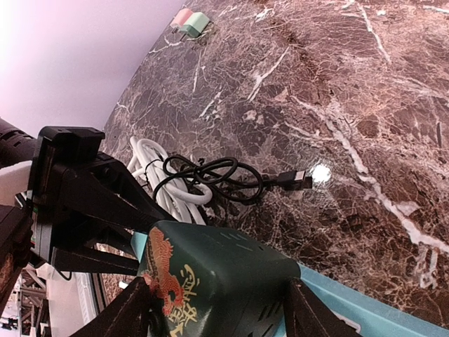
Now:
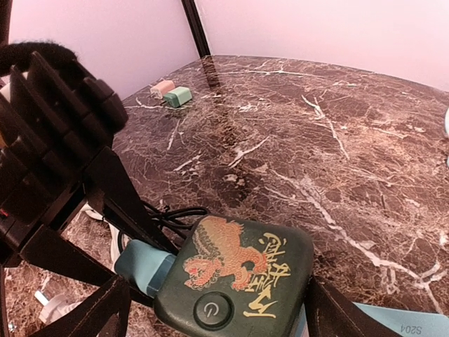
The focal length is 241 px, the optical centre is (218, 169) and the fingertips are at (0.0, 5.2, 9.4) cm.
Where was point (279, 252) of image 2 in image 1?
[192, 292]
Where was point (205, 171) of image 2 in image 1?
[226, 111]
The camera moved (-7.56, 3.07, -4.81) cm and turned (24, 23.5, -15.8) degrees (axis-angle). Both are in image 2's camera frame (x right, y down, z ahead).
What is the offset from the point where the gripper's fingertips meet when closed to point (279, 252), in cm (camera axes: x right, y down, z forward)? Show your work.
Same point in image 1: (192, 292)
Lens distortion: large, but it has little effect on this depth
Corrected for the turn = (192, 292) rotated by (-24, -23.5, 15.8) degrees = (-44, 484)
Shift in x = -44 − 279 = -323 px
Pixels from centre = -44 − 218 = -262 px
Depth = (focal length × move right − pixels from centre × move ahead) / shift = (241 × (-7.56) − (-262) × (-4.81)) / (-323) = (-1821.96 − 1260.22) / (-323) = -3082.18 / (-323) = 9.5 cm
Right of the camera ≈ 2.6 cm
Down from the camera ≈ 3.5 cm
From the fingertips = (right, down, depth) − fingertips = (2.6, 3.5, 9.5) − (0.0, 5.2, 9.4) = (2.6, -1.7, 0.1) cm
If I closed now, would that point be between the fingertips? maybe
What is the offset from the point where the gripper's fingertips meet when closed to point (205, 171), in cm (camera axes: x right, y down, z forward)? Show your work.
Same point in image 1: (226, 111)
Lens distortion: small
Corrected for the turn = (226, 111) rotated by (-24, -23.5, 15.8) degrees = (125, 203)
Shift in x = 125 − 205 = -80 px
Pixels from centre = 125 − 218 = -93 px
Depth = (focal length × move right − pixels from centre × move ahead) / shift = (241 × (-7.56) − (-93) × (-4.81)) / (-80) = (-1821.96 − 447.33) / (-80) = -2269.29 / (-80) = 28.4 cm
Right of the camera = (x − centre x) × depth / focal length = (205 − 218) × 28.4 / 241 = -1.5 cm
Down from the camera = (y − centre y) × depth / focal length = (171 − 169) × 28.4 / 241 = 0.2 cm
From the fingertips = (right, down, depth) − fingertips = (-1.5, 0.2, 28.4) − (0.0, 5.2, 9.4) = (-1.5, -5.0, 19.0) cm
If I closed now, would that point be between the fingertips? no
